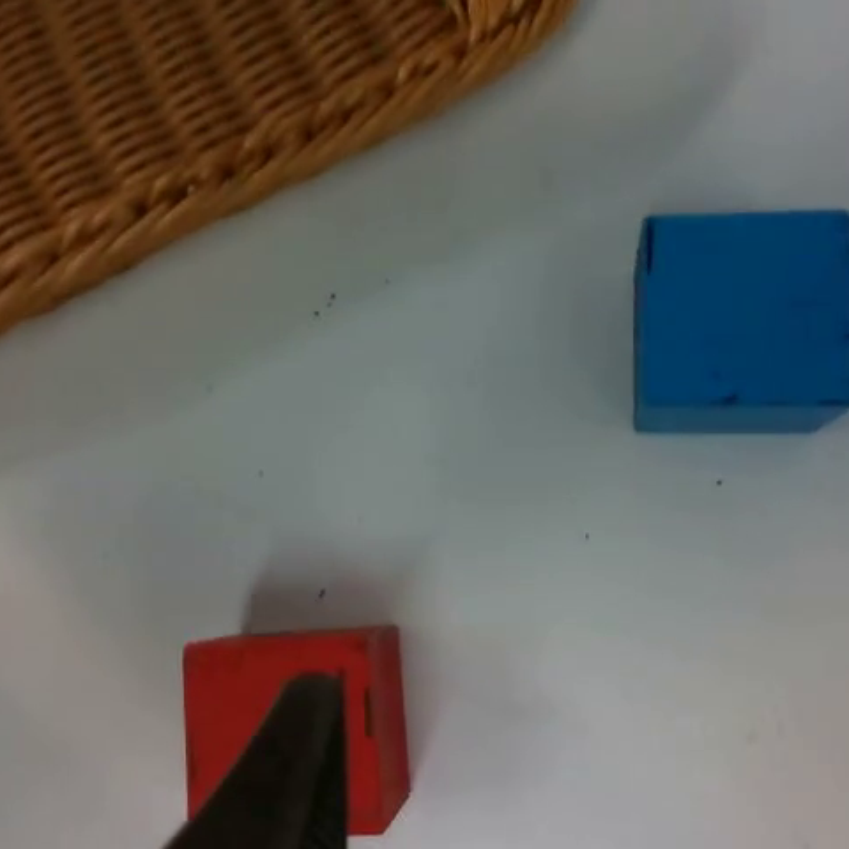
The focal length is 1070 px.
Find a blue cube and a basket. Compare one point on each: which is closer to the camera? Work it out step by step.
Blue cube: at (743, 296), depth ≈ 26.2 cm
Basket: at (22, 145), depth ≈ 34.4 cm
Depths: 26.2 < 34.4
Answer: blue cube
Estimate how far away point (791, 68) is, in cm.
31.8
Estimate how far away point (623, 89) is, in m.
0.326
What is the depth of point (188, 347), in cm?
33.8
